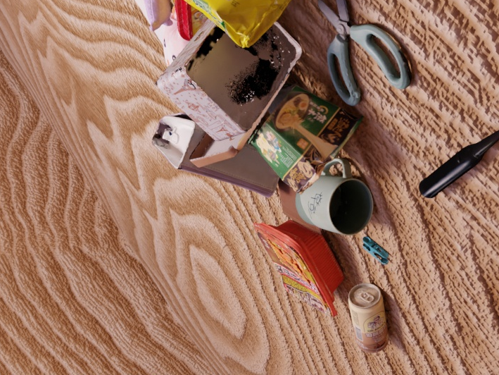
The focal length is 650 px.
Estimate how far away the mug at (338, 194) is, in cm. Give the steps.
Edge pixels: (349, 164), (299, 215)
Real size ≈ 11.1 cm
Size in pixels = √((349 − 299)² + (215 − 164)²) = 71 px
Depth = focal length × real size ÷ size in pixels = 650 × 11.1 ÷ 71 = 101.6 cm
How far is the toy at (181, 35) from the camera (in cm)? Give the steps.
Edge pixels: (202, 14), (166, 64)
Real size ≈ 10.6 cm
Size in pixels = √((202 − 166)² + (64 − 14)²) = 62 px
Depth = focal length × real size ÷ size in pixels = 650 × 10.6 ÷ 62 = 111.1 cm
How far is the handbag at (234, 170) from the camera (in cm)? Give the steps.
Edge pixels: (155, 131), (276, 186)
Real size ≈ 23.2 cm
Size in pixels = √((276 − 155)² + (186 − 131)²) = 133 px
Depth = focal length × real size ÷ size in pixels = 650 × 23.2 ÷ 133 = 113.4 cm
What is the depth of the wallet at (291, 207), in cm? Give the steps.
Edge pixels: (279, 180), (314, 231)
Real size ≈ 10.9 cm
Size in pixels = √((314 − 279)² + (231 − 180)²) = 62 px
Depth = focal length × real size ÷ size in pixels = 650 × 10.9 ÷ 62 = 114.3 cm
